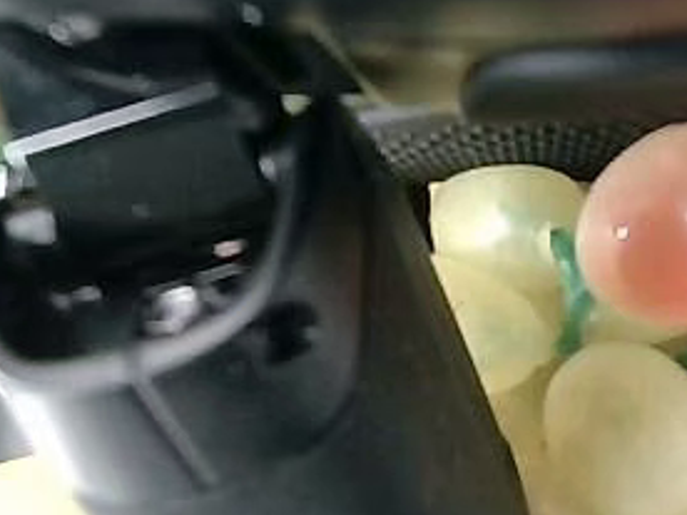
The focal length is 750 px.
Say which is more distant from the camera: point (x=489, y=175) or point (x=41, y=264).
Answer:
point (x=489, y=175)
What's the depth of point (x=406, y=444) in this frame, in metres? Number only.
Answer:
0.061
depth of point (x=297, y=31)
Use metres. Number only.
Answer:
0.053
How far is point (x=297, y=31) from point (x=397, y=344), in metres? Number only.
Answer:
0.023
